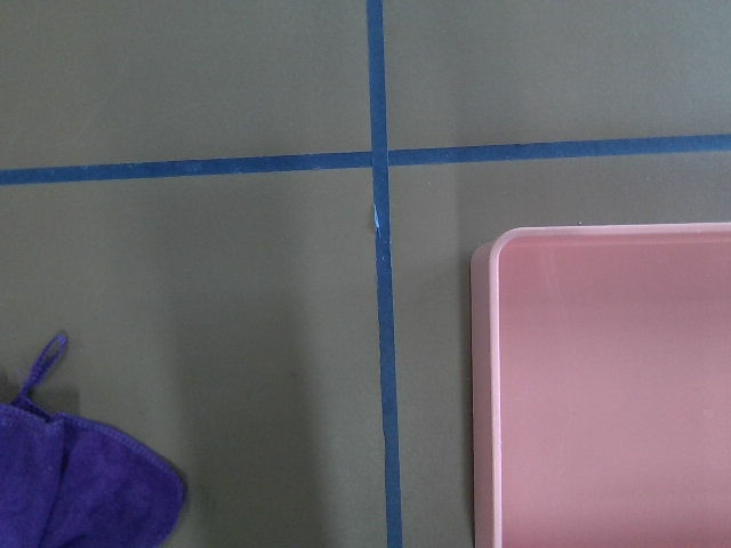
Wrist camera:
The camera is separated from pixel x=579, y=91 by thirty-three centimetres.
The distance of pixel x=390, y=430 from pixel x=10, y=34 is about thirty-six centimetres.
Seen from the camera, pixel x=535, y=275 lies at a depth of thirty-four centimetres.
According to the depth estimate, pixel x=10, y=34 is thirty-four centimetres from the camera.
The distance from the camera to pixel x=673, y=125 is thirty-three centimetres.
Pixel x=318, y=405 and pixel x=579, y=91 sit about twenty-six centimetres from each other.
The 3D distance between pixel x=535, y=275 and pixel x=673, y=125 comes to thirteen centimetres.
